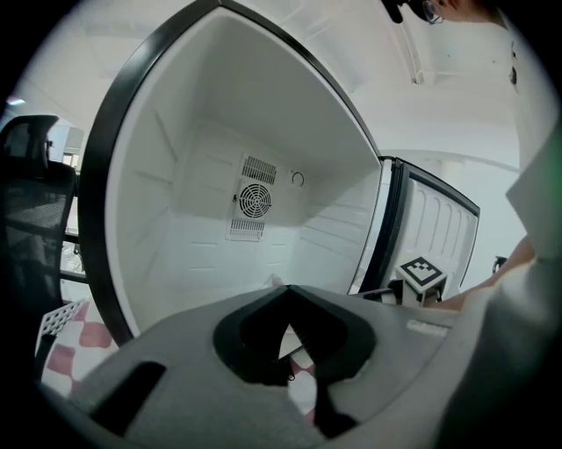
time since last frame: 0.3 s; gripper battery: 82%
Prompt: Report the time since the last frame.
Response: 0.3 s

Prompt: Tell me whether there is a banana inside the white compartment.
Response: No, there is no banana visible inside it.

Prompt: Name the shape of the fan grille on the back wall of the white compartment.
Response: Round

Prompt: What depth would a depth sensor at the camera report for point 320,137?
Response: Depth: 212 millimeters.

Prompt: What is the Euclidean distance between the fan grille at 252,200 and point 342,187?
Response: About 237 millimeters, straight-line.

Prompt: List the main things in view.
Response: An open white compartment with a vented back wall, its open door, a black chair, a black-and-white marker, a pink-and-white checkered surface and part of a gripper.

